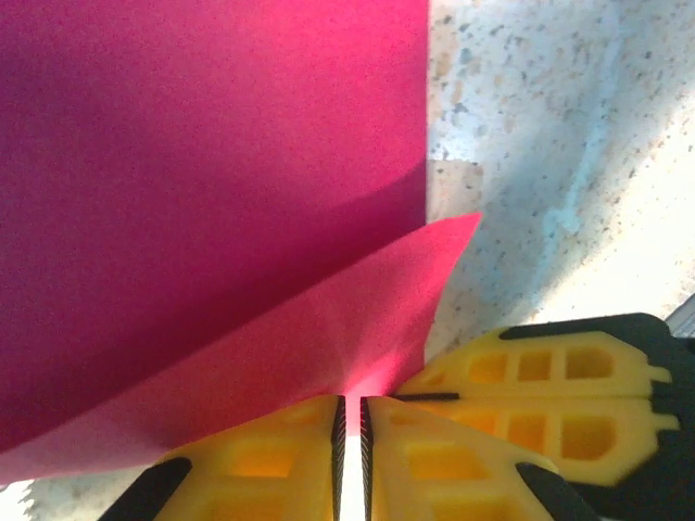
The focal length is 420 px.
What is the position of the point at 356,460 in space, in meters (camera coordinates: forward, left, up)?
(0.123, -0.003, -0.059)

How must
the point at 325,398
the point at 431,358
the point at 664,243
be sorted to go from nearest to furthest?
the point at 325,398 < the point at 431,358 < the point at 664,243

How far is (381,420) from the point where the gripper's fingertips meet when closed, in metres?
0.020

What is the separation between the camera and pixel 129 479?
0.076 metres

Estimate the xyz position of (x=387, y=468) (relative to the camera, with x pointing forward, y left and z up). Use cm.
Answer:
(6.0, -0.6, -3.0)

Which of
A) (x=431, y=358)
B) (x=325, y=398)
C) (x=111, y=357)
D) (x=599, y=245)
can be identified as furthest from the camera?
(x=599, y=245)

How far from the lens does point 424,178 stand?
0.283 feet

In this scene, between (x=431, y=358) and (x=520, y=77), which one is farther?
(x=431, y=358)

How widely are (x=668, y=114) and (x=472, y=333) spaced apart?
0.345 ft

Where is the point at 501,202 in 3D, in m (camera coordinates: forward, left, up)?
(0.108, -0.039, 0.015)

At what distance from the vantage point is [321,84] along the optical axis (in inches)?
2.50

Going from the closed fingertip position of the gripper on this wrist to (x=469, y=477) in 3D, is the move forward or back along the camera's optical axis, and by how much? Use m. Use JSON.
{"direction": "back", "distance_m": 0.026}

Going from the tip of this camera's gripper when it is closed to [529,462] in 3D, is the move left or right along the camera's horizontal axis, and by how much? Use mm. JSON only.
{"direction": "right", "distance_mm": 25}

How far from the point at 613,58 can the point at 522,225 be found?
49mm

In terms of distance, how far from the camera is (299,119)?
6.3cm

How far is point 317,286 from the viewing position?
75 mm

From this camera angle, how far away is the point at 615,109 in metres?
0.122

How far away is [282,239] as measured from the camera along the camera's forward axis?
6.9cm

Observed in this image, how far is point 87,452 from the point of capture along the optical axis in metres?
0.063

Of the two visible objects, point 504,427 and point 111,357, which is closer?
point 111,357

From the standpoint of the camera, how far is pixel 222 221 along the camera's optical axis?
0.062m

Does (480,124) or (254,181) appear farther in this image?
(480,124)

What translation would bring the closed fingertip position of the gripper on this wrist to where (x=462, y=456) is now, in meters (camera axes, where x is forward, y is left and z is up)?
(-0.025, -0.017, 0.003)

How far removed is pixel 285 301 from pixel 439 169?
43mm

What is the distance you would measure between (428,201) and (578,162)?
0.062 m

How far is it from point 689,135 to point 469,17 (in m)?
0.148

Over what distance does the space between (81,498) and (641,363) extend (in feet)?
0.369
